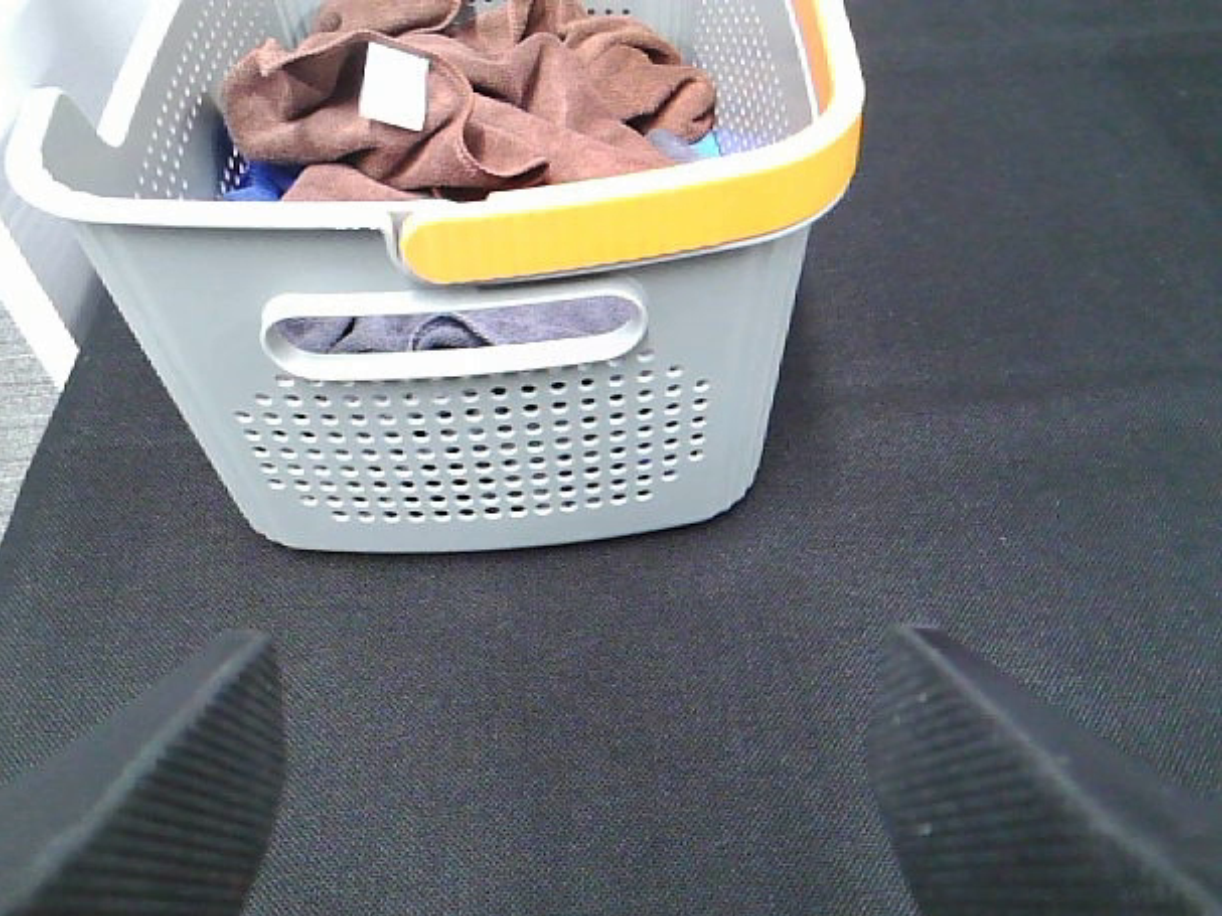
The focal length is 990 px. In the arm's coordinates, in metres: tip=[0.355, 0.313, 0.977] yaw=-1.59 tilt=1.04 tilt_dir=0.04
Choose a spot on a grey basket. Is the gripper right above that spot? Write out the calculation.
Grey basket: pixel (520, 453)
Spot straight below the gripper: below the image
Offset right in the image ≈ -0.033 m
Offset up in the image ≈ 0.174 m
Image right, in the arm's axes = (cos(yaw), sin(yaw)) = (cos(-1.59), sin(-1.59)) = (-0.019, -1.000)
Image up, in the arm's axes = (-sin(yaw), cos(yaw)) = (1.000, -0.019)
Move = offset right × image right + offset up × image up = -0.033 × (-0.019, -1.000) + 0.174 × (1.000, -0.019) = (0.175, 0.030) m
New position = tip + move = (0.355, 0.313) + (0.175, 0.030) = (0.530, 0.343) m
Distance to move = √(0.175² + 0.030²) = 0.178 m
Lined up (within 0.02 m)? 0.178 ≥ 0.02, so no
